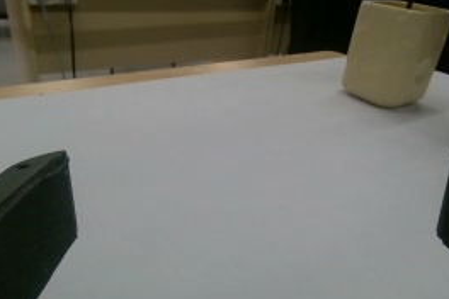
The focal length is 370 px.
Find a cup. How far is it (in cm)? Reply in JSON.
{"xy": [398, 36], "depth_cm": 39.7}
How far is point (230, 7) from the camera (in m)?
1.78
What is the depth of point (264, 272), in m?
0.20
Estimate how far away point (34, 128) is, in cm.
32.2
